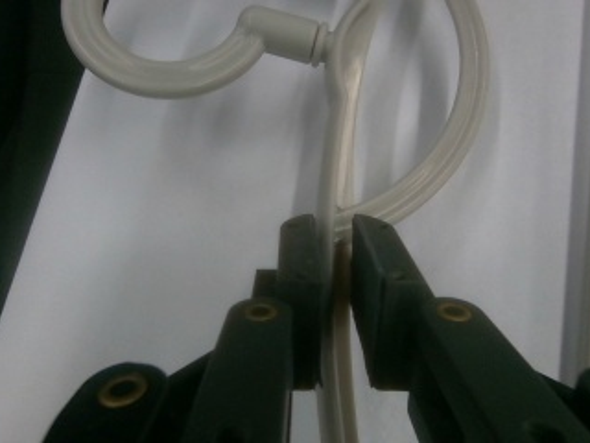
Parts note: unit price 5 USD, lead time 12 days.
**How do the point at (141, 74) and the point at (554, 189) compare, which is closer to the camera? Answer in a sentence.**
Looking at the point at (141, 74) and the point at (554, 189), what sits nearer the lens is the point at (141, 74).

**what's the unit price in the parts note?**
The unit price is 5 USD.

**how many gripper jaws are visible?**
two

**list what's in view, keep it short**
pale grey curved plastic piece, black gripper, white surface

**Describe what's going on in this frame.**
Black gripper jaws are positioned around the straight part of a pale grey, curved plastic piece that looks like a hanger. It's over a plain white surface, with a dark area along the left edge.

